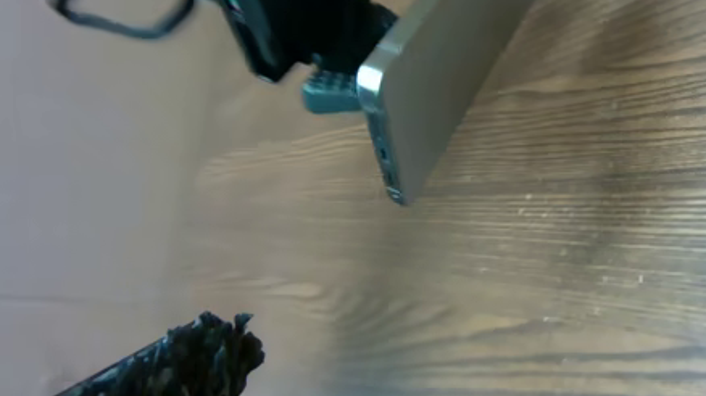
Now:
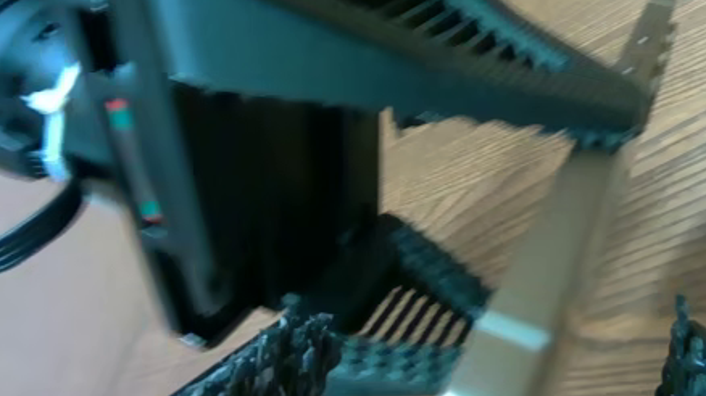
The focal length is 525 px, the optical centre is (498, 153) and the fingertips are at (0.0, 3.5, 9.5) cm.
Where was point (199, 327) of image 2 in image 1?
[267, 72]
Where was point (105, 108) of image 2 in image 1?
out of view
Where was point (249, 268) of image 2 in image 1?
[291, 43]
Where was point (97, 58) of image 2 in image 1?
out of view
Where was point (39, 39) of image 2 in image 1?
out of view
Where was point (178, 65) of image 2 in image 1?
out of view
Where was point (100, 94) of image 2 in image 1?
out of view
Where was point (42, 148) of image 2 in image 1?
out of view
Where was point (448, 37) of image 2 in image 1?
out of view
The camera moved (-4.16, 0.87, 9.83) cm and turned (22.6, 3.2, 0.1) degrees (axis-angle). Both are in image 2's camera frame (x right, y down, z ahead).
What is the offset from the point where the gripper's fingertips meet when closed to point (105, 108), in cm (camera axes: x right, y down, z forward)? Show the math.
In image 1: out of view, so can't triangulate
Estimated depth: about 9.9 cm
Right of the camera = (x - centre x) * depth / focal length = (105 - 498) * 9.9 / 525 = -7.4 cm
Down from the camera = (y - centre y) * depth / focal length = (108 - 153) * 9.9 / 525 = -0.8 cm
Offset = (right, down, depth) - fingertips = (-7.4, -0.8, 9.9) - (0.0, 3.5, 9.5) = (-7.4, -4.3, 0.4) cm
Is that point where the fingertips would close? no
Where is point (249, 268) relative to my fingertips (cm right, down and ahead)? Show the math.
In image 1: (291, 43)
Lens distortion: small, but there's too little parallax to triangulate reliably
Estimated depth: about 13.7 cm
Right of the camera = (x - centre x) * depth / focal length = (249 - 498) * 13.7 / 525 = -6.5 cm
Down from the camera = (y - centre y) * depth / focal length = (268 - 153) * 13.7 / 525 = 3.0 cm
Offset = (right, down, depth) - fingertips = (-6.5, 3.0, 13.7) - (0.0, 3.5, 9.5) = (-6.5, -0.5, 4.2) cm
Is that point where the fingertips would close? no
